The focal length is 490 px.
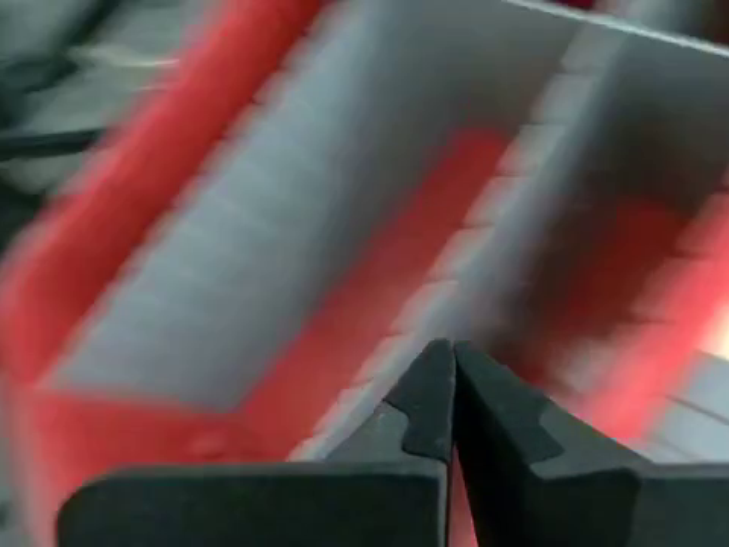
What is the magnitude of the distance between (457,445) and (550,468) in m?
0.039

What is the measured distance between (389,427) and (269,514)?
0.032 meters

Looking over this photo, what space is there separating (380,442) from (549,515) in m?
0.021

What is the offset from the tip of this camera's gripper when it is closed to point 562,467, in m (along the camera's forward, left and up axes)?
(-0.054, -0.003, -0.003)

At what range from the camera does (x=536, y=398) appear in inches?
2.89

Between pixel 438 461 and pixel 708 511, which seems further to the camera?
pixel 438 461

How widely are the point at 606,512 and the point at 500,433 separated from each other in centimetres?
2.8

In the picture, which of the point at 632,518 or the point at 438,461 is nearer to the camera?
the point at 632,518

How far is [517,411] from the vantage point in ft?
0.229

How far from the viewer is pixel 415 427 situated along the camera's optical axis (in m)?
0.066

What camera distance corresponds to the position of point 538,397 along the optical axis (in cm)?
7.4

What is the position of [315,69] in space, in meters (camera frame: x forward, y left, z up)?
(0.288, 0.028, 0.118)

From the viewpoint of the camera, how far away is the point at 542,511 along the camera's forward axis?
52 millimetres

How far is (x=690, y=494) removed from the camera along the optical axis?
0.109 feet

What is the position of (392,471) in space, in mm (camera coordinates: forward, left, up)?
(35, -2, -14)

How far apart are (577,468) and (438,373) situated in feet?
0.111

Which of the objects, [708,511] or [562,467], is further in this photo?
[562,467]

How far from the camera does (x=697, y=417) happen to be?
12.21 inches

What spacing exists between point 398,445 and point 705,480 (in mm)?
36

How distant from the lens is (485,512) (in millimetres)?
76

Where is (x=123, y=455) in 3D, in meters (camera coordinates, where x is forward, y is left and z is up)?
(0.278, 0.131, -0.099)

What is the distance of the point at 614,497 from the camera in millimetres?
37

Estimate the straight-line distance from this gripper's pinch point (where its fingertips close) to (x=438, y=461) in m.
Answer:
0.051
